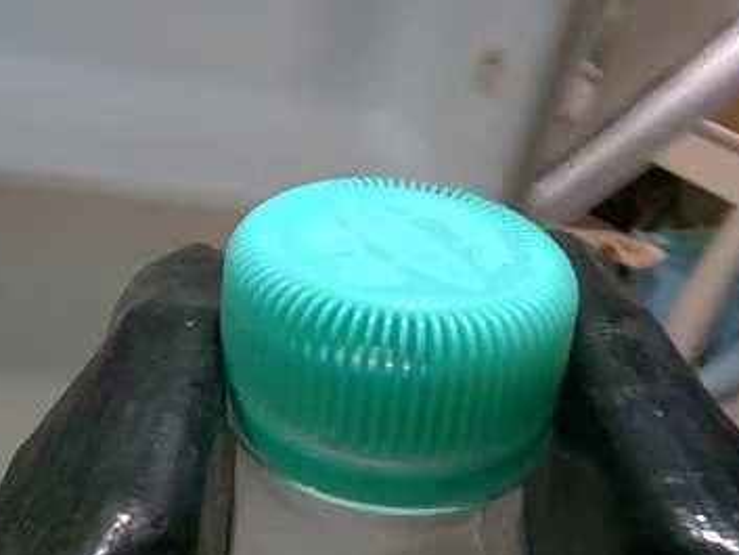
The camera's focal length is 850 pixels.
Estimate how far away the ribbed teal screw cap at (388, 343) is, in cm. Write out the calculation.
Physical span ≈ 2.8 cm
Edge pixels: (223, 318), (562, 370)
Span in the image = √((562 − 223)² + (370 − 318)²) = 343 px
Depth = focal length × physical span / span in the image = 850 × 2.8 / 343 = 6.9 cm
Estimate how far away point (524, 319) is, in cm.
6.6
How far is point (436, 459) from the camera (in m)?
0.066
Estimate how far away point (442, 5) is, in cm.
30.0
